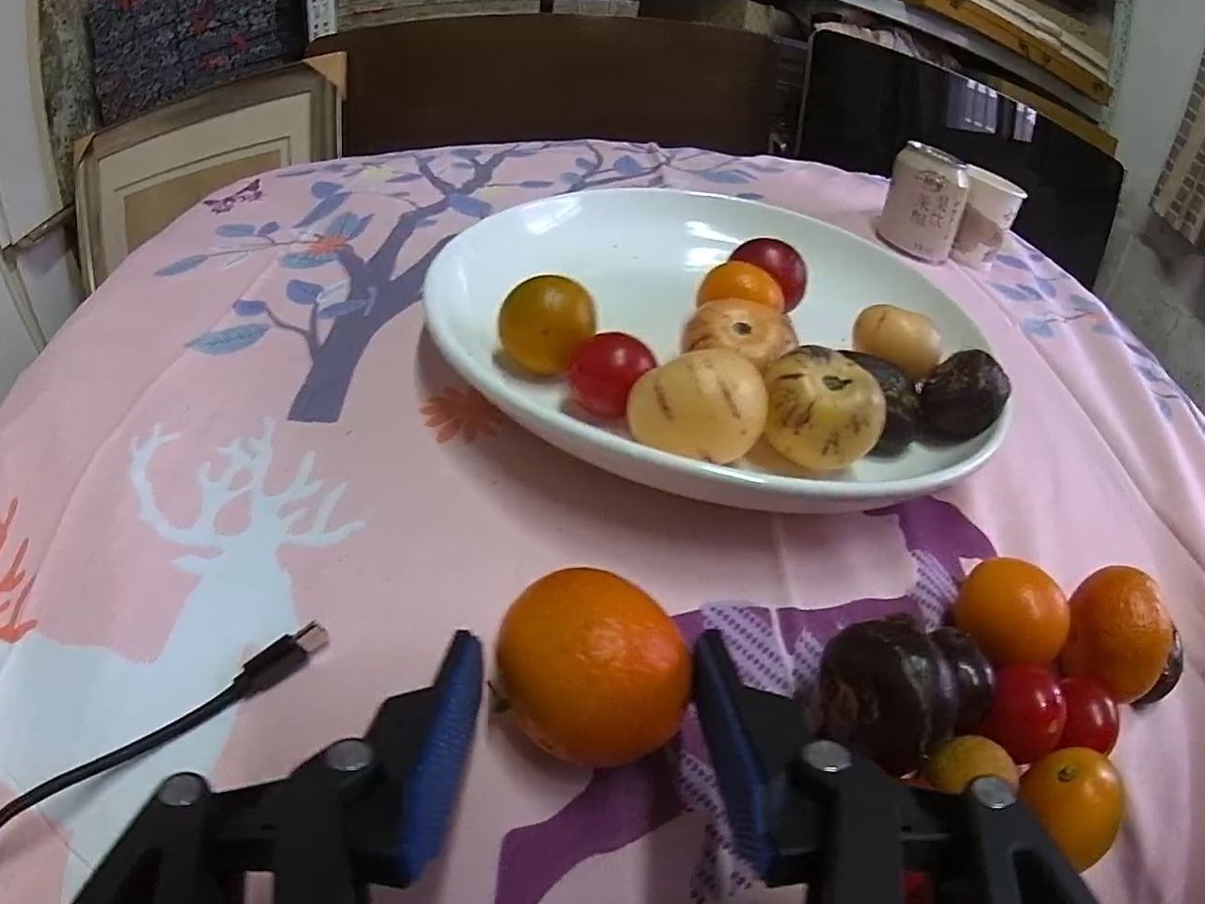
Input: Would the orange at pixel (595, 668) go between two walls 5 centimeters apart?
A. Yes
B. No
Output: A
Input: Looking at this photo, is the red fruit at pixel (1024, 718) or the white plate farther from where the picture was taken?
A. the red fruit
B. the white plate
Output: B
